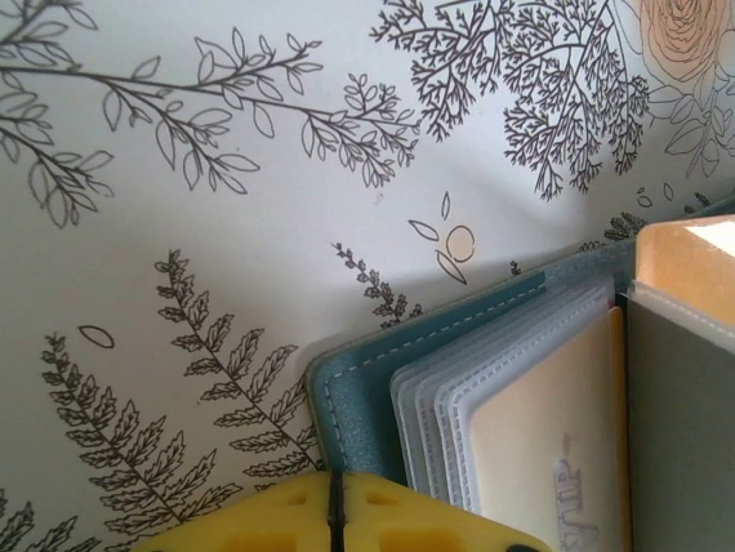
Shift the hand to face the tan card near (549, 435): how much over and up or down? 4.0 centimeters right and 1.0 centimeters up
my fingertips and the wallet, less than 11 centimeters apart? yes
